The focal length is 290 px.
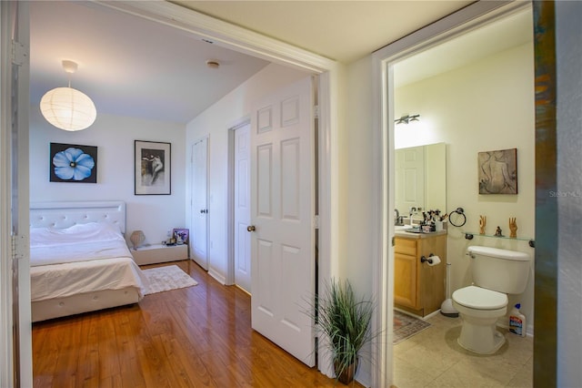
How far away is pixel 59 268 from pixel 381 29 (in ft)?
10.9

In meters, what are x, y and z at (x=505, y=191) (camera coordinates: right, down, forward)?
(1.92, -0.02, 2.58)

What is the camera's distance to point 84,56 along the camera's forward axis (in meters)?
2.63

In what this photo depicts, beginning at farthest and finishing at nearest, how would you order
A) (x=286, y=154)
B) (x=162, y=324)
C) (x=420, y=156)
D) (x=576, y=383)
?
1. (x=420, y=156)
2. (x=162, y=324)
3. (x=286, y=154)
4. (x=576, y=383)

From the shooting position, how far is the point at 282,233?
224cm

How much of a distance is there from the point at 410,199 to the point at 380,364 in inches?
78.9

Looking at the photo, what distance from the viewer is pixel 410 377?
6.47 feet

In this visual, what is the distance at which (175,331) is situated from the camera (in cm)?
258

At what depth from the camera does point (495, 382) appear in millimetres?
1888

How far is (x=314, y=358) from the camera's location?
6.70ft

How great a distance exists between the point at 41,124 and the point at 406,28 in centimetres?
505

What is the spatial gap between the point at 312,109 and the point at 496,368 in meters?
2.24

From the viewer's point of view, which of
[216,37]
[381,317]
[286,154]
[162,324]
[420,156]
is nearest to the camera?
[216,37]

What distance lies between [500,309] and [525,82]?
1867 millimetres

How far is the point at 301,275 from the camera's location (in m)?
2.09

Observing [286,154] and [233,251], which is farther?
[233,251]

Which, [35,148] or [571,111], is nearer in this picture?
[571,111]

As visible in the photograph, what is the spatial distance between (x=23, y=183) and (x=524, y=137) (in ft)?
11.0

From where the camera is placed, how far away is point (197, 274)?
14.0 feet

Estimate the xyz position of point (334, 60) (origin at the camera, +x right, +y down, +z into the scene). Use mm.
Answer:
(296, -913, 1978)

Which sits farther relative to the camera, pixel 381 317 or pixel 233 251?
pixel 233 251

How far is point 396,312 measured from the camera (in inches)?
117

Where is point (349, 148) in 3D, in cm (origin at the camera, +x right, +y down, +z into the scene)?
(41, -32, 202)
